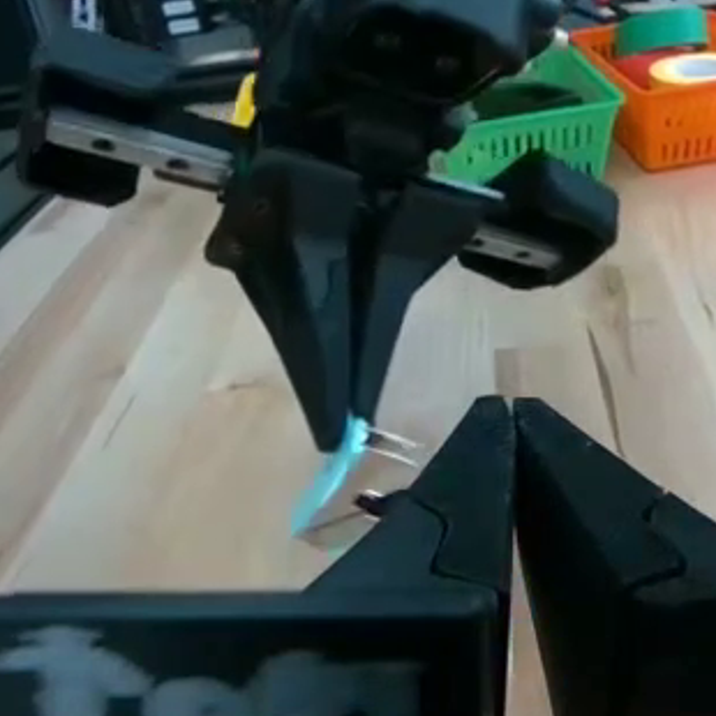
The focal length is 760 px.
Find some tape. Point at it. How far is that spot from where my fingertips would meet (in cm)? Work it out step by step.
Where the fingertips would meet: at (527, 438), depth ~ 10.9 cm
Tape: at (675, 26), depth ~ 49.3 cm
Ahead = object depth - fingertip depth = 49.3 - 10.9 = 38.4 cm
Right of the fingertips ~ 13.5 cm
Down from the fingertips ~ -20.4 cm
Total distance = sqrt(ahead**2 + right**2 + down**2) = sqrt(38.4**2 + 13.5**2 + (-20.4)**2) = 45.5 cm
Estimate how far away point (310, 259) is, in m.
0.190
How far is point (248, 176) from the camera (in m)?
0.197
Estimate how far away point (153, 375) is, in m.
0.349
